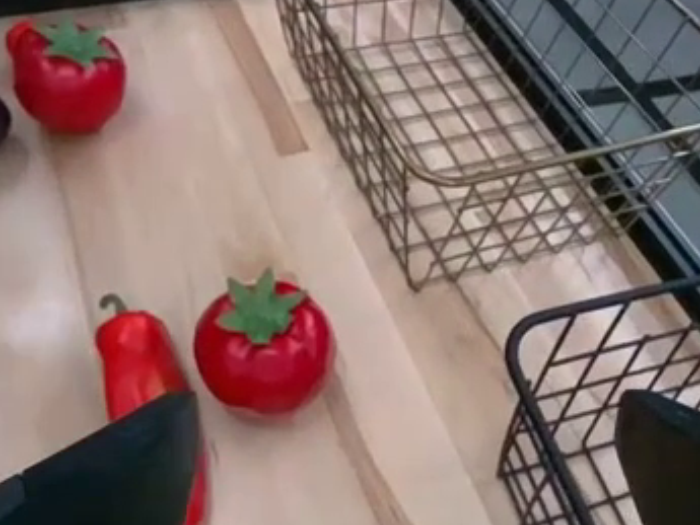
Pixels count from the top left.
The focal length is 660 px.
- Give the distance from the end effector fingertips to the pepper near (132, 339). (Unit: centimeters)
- 25.3 centimeters
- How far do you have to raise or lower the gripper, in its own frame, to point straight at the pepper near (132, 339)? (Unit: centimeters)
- 7.3 centimeters down
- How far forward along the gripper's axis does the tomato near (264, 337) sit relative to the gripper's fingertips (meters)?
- 0.186 meters
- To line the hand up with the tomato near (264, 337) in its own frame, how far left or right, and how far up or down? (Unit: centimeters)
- 5.5 centimeters to the left and 6.2 centimeters down
